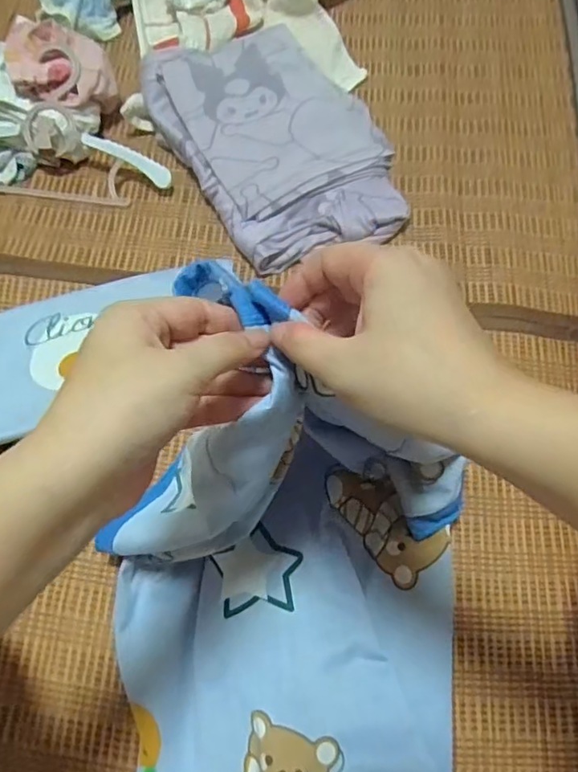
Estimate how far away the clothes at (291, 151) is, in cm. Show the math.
Endpoints: (239, 37), (383, 242)
Real span ≈ 26.8 cm
Span in pixels = √((383 − 239)² + (242 − 37)²) = 251 px
Focal length ≈ 570 px
Distance = focal length × real span ÷ span in pixels = 570 × 26.8 ÷ 251 = 60.9 cm
